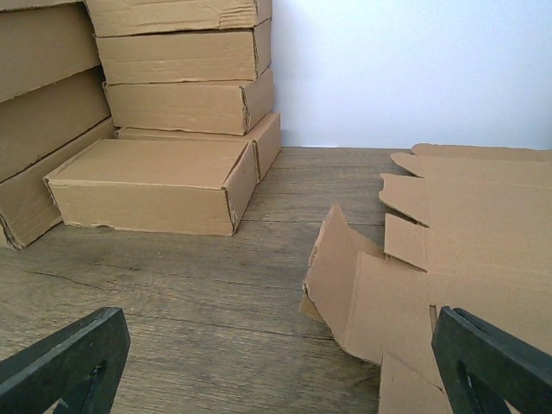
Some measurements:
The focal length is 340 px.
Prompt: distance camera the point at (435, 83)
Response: 43.0 centimeters

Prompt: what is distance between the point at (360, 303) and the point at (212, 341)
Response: 10.2 centimeters

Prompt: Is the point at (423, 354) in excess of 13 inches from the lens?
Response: Nope

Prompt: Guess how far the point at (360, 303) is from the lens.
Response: 22.3 centimeters

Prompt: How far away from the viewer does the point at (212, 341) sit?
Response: 22.2 centimeters

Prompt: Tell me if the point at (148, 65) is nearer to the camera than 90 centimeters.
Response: Yep

